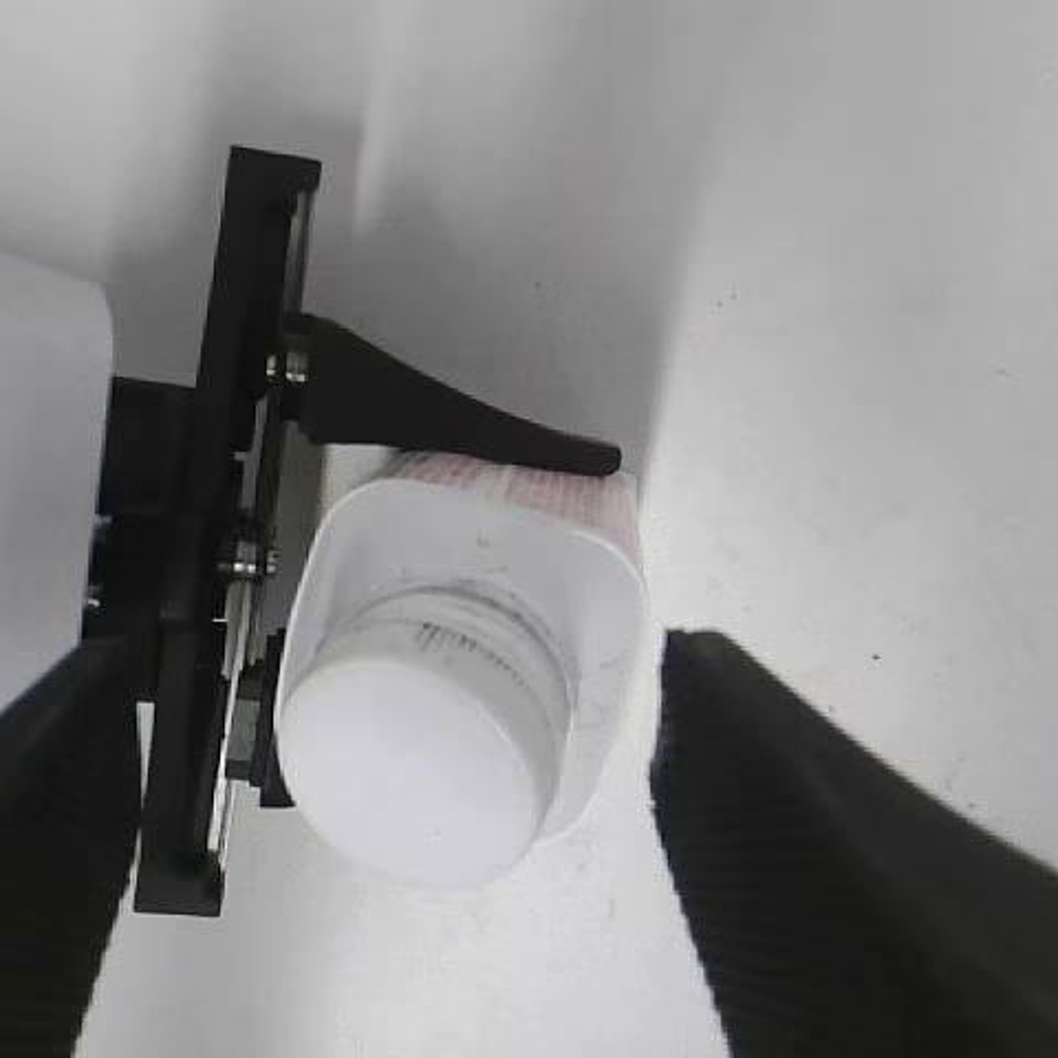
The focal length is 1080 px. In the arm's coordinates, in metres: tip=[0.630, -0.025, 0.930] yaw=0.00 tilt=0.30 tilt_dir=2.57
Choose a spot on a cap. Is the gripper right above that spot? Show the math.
Cap: at (426, 763)
Where the gripper would land: (446, 630)
Error right in the image: about -0.001 m
Error up in the image: about -0.017 m
Image right, in the arm's axes = (cos(yaw), sin(yaw)) = (cos(0.00), sin(0.00)) = (1.000, 0.000)
Image up, in the arm's axes = (-sin(yaw), cos(yaw)) = (0.000, 1.000)
Move = error right * image right + error up * image up = -0.001 * (1.000, 0.000) + (-0.017) * (0.000, 1.000) = (-0.001, -0.017) m
Goal = tip + move = (0.630, -0.025) + (-0.001, -0.017) = (0.629, -0.042) m
Length of the move = sqrt((-0.001)^2 + (-0.017)^2) = 0.017 m
Lined up (within 0.02 m)? 0.017 < 0.02, so yes
